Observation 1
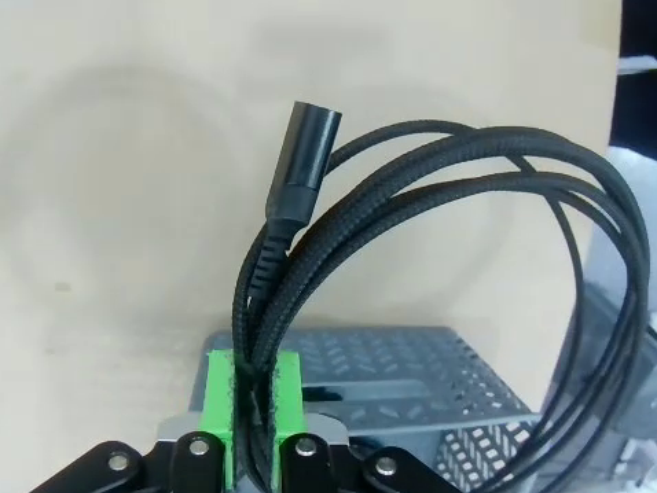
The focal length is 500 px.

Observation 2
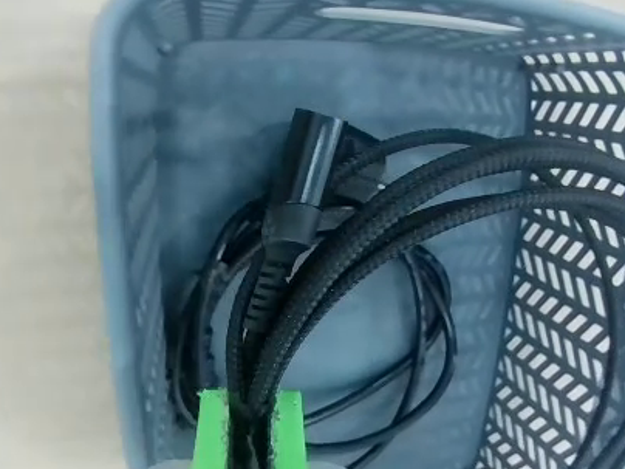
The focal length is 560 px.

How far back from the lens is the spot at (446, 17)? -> The distance from the camera to the spot at (446, 17) is 188 mm.
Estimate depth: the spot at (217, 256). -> Along the camera's viewing axis, the spot at (217, 256) is 263 mm out.
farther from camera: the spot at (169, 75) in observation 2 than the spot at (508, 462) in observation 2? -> No
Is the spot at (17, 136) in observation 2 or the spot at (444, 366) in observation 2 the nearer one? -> In the depth comparison of the spot at (17, 136) in observation 2 and the spot at (444, 366) in observation 2, the closer one is the spot at (17, 136) in observation 2.
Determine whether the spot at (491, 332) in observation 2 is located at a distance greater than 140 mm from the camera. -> Yes
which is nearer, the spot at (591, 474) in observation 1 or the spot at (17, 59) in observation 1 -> Between the spot at (591, 474) in observation 1 and the spot at (17, 59) in observation 1, the one more in the foreground is the spot at (17, 59) in observation 1.
